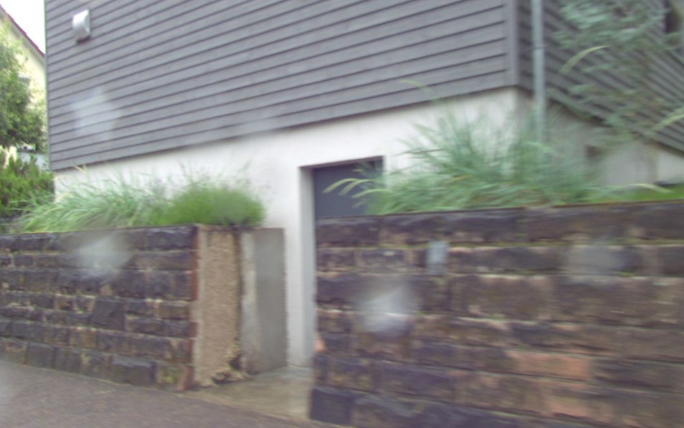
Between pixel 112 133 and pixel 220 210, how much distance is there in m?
2.86

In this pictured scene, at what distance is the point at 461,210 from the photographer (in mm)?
4526

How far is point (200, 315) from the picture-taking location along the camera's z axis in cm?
578

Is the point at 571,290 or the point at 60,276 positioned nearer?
the point at 571,290

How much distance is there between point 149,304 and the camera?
6002 millimetres

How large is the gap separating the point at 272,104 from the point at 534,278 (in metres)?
3.76

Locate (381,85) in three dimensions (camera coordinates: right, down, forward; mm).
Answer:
(337, -1106, 6184)

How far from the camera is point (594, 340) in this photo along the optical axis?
3.86 m

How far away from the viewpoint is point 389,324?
4.62 m

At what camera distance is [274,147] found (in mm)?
7059

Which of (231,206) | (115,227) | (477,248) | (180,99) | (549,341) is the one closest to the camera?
(549,341)

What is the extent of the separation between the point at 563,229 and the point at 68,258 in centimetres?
503

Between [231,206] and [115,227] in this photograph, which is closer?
[231,206]

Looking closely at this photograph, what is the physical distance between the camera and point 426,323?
4.45 metres

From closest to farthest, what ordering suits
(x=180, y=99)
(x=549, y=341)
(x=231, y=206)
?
(x=549, y=341) < (x=231, y=206) < (x=180, y=99)

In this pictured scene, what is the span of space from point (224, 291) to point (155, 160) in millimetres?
2774

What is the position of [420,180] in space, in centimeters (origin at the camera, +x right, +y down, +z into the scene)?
(57, -24, 516)

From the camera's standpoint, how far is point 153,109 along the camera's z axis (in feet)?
26.6

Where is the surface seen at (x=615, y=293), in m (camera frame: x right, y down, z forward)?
(1.45, 0.42, 3.82)

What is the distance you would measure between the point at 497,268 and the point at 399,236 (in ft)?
2.39

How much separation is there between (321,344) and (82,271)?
2.58 metres

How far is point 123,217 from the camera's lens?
706cm
